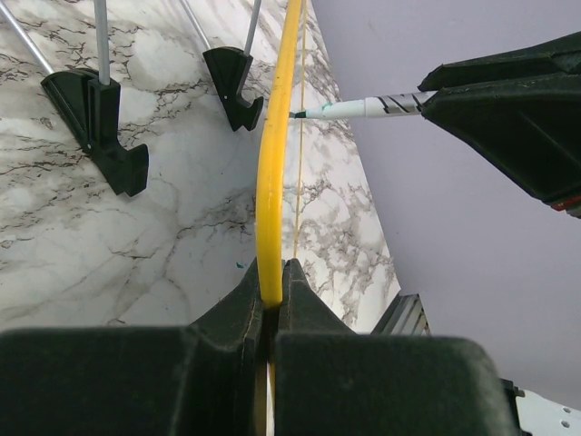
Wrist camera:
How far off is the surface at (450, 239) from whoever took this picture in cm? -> about 61.6 centimetres
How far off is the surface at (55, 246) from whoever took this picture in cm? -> about 18.1 centimetres
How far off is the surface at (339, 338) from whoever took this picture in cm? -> about 3.2 centimetres
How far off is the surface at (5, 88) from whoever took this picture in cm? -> about 17.9 centimetres
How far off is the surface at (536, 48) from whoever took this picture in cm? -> about 15.1 centimetres
